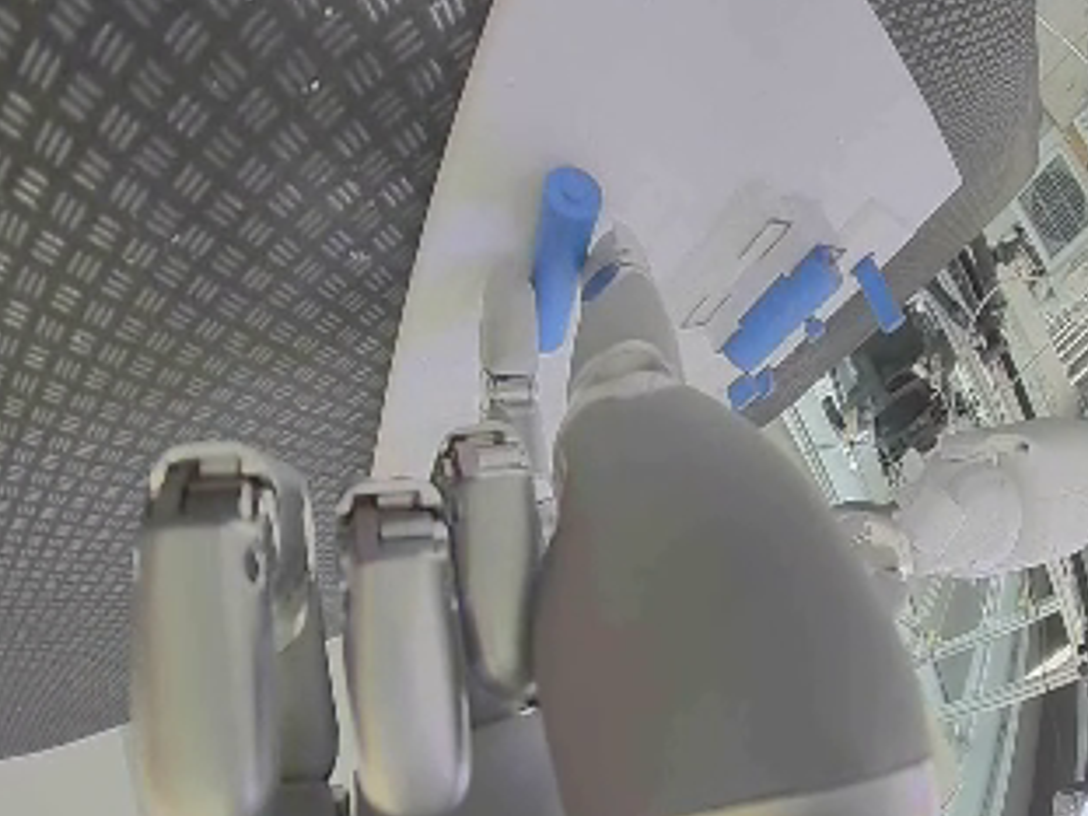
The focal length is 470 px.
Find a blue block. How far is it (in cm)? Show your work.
Position in the image: (785, 306)
Opposite edges: (731, 360), (835, 256)
Span in pixels = √((835 - 731)² + (360 - 256)²) = 147 px
Real span ≈ 6.3 cm
Depth = focal length × real span / span in pixels = 470 × 6.3 / 147 = 20.1 cm
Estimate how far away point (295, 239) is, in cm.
8.9
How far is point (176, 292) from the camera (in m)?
0.077
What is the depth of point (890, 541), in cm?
38.2
